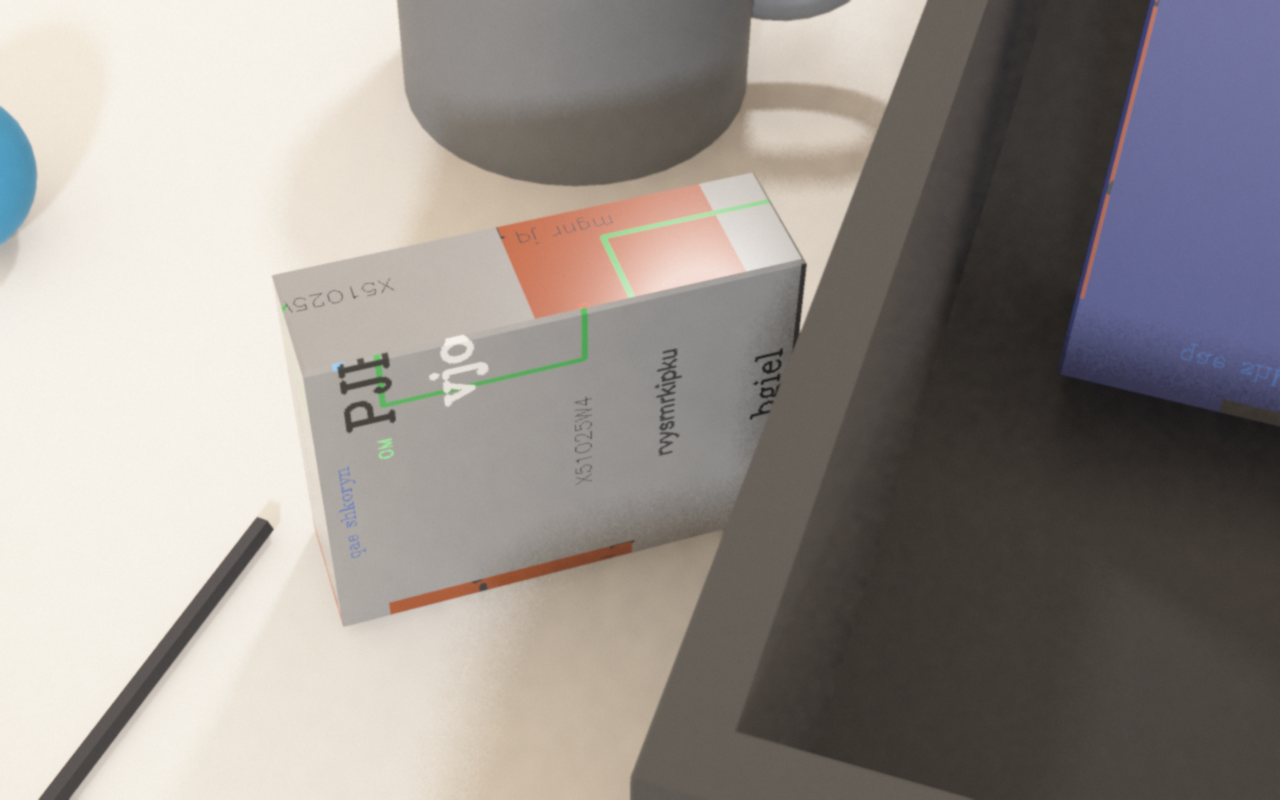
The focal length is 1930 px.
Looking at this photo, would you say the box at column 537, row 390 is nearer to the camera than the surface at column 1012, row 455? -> Yes.
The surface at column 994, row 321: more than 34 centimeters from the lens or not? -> Yes.
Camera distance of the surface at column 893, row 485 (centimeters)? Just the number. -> 39.4
